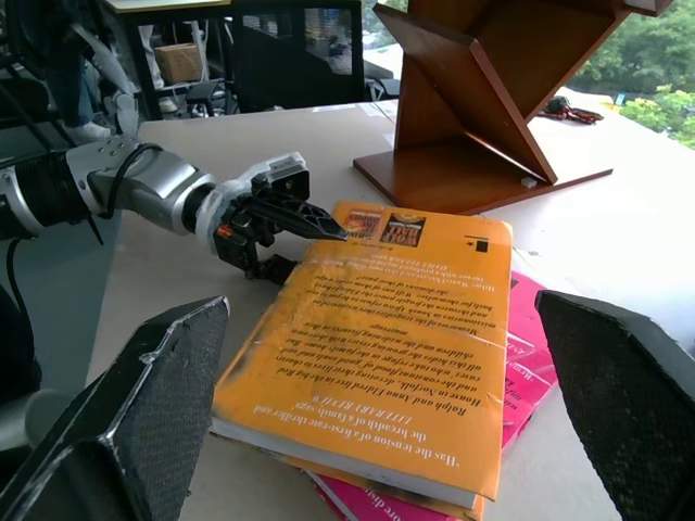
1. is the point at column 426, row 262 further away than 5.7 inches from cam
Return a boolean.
true
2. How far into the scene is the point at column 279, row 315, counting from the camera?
Looks like 10.2 inches.
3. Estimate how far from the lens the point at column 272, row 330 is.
Estimated at 9.9 inches.
